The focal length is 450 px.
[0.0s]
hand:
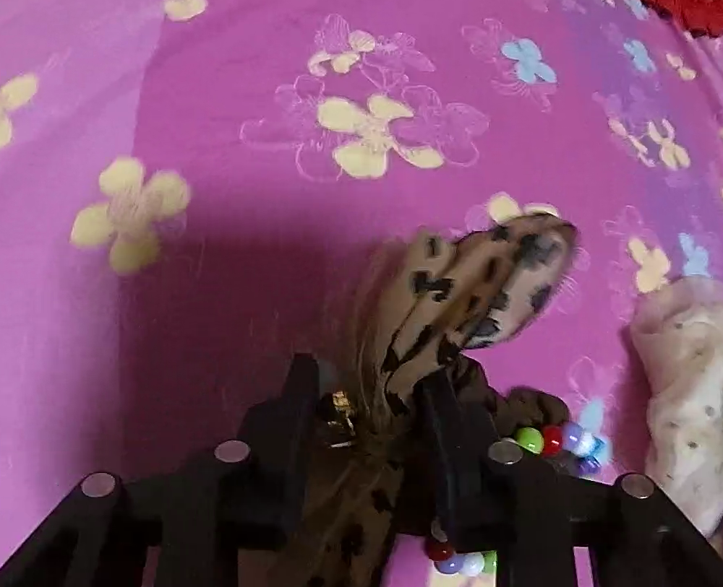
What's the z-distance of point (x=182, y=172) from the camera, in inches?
5.5
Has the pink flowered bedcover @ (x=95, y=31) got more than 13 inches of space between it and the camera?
no
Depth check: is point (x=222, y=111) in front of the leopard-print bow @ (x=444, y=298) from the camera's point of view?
no
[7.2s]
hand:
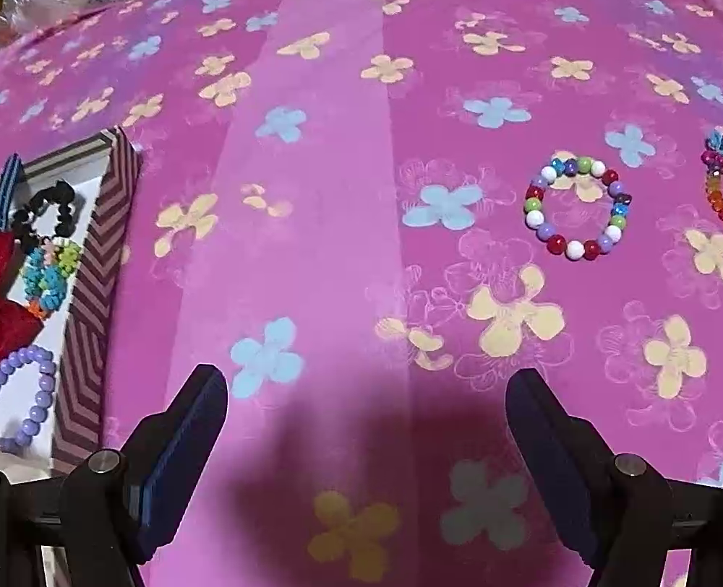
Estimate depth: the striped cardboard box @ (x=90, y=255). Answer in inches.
8.2
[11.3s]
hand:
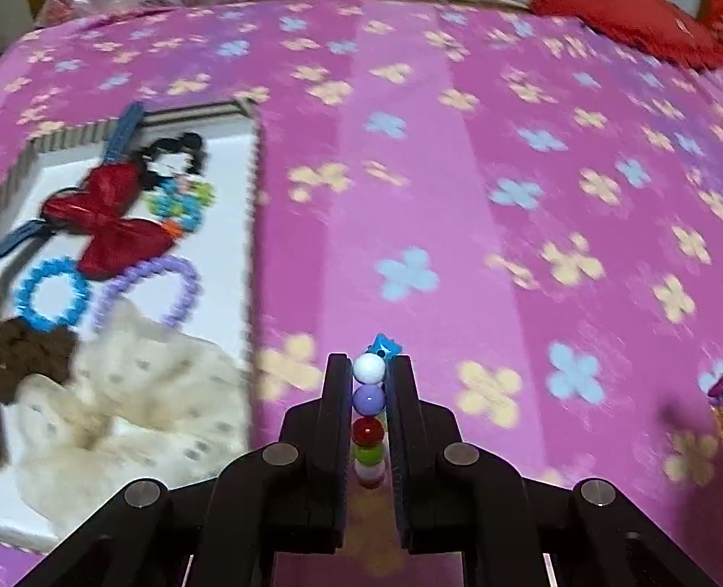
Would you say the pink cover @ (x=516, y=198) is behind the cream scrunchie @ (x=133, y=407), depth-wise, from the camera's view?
yes
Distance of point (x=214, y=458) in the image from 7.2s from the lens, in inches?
7.2
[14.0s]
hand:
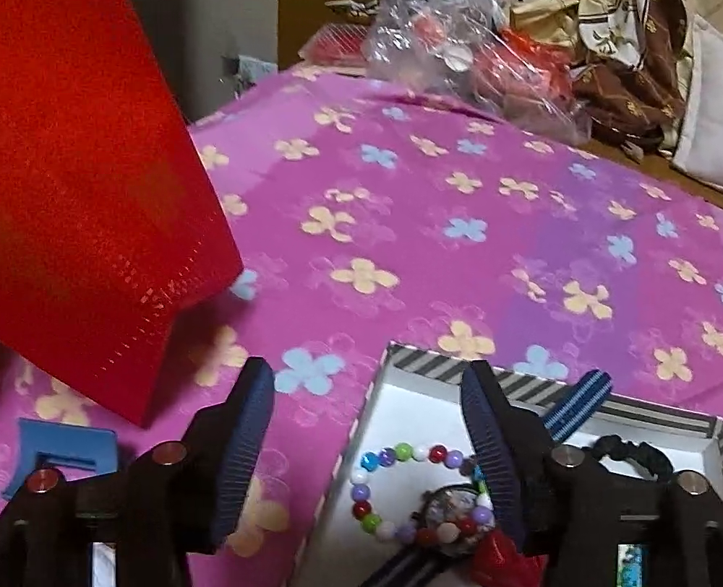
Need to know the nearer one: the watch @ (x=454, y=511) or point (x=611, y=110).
watch @ (x=454, y=511)
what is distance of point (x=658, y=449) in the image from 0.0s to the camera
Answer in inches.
5.4
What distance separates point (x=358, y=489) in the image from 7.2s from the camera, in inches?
6.7
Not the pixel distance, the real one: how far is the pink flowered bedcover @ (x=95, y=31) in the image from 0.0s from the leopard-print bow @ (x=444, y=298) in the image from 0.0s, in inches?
7.2
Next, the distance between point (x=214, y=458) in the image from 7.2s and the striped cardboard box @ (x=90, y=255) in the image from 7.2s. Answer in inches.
5.0
